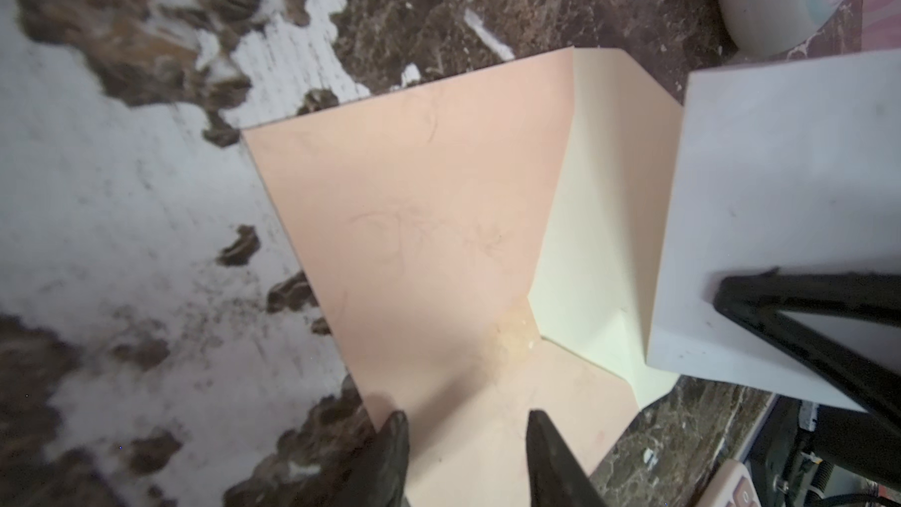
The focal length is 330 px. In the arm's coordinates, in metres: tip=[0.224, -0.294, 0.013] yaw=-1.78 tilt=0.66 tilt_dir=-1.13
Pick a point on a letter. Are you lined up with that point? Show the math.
Letter: at (802, 199)
Where the gripper would land, going straight down: (441, 409)
Error right in the picture ≈ 0.091 m
Error up in the picture ≈ 0.061 m
Picture right, in the arm's axes = (cos(yaw), sin(yaw)) = (cos(-1.78), sin(-1.78)) = (-0.208, -0.978)
Picture up, in the arm's axes = (-sin(yaw), cos(yaw)) = (0.978, -0.208)
Move = error right · picture right + error up · picture up = 0.091 · (-0.208, -0.978) + 0.061 · (0.978, -0.208) = (0.041, -0.102) m
New position = tip + move = (0.224, -0.294) + (0.041, -0.102) = (0.265, -0.396) m
Distance to move = √(0.041² + (-0.102)²) = 0.110 m
Lined up (within 0.02 m)? 0.110 ≥ 0.02, so no
